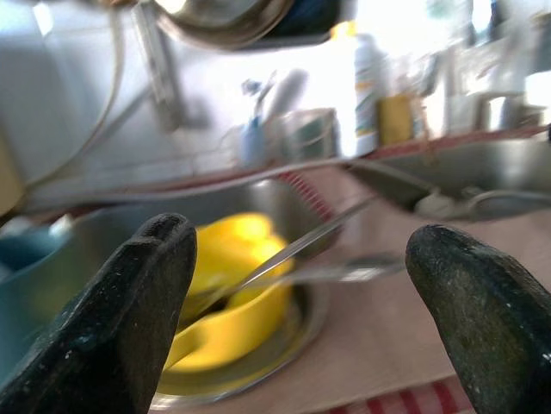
Prompt: Next, the distance between the spot at <376, 15> and the spot at <69, 261>. Give it in centimeters.
Response: 67.3

Prompt: Of the two, the small metal plate @ <285, 344> and the spot at <476, 328>, which is closest to the camera?
Response: spot at <476, 328>

Prompt: How far is the spot at <88, 41> from me, looking through this camera, in centimeters?
Response: 58.4

